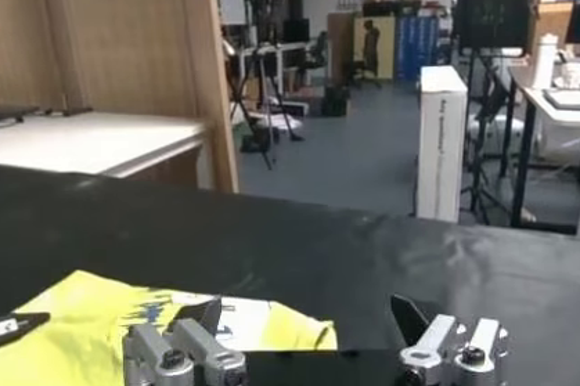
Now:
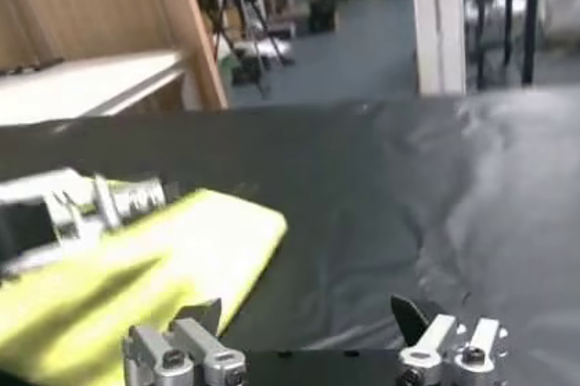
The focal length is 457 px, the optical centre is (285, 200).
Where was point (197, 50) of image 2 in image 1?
[218, 125]
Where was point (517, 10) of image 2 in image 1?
[515, 128]
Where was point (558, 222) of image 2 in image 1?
[518, 362]
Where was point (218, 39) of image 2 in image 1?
[234, 107]
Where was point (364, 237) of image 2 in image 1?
[352, 346]
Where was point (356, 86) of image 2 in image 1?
[358, 173]
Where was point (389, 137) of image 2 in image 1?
[384, 253]
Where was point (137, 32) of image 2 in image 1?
[165, 96]
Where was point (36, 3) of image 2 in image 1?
[78, 55]
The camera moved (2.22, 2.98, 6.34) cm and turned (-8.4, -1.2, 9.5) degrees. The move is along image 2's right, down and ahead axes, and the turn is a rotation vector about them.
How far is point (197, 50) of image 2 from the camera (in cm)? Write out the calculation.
Same point in image 1: (218, 125)
Lens distortion: small
With the camera's turn undone = (218, 125) rotated by (8.4, 1.2, -9.5) degrees = (208, 67)
Shift in y = 67 - 50 = 17 px
Pixels from centre = 67 - 200 = -133 px
Depth = (focal length * move down - pixels from centre * move ahead) / shift = (457 * 2.98 - (-133) * 6.34) / 17 = (1361.86 - (-843.22)) / 17 = 2205.08 / 17 = 129.7 cm
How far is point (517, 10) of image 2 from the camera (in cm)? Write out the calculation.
Same point in image 1: (515, 128)
Lens distortion: small
With the camera's turn undone = (515, 128) rotated by (8.4, 1.2, -9.5) degrees = (515, 16)
Shift in y = 16 - 10 = 6 px, too small to triangulate
Depth by eye ~ 316.0 cm
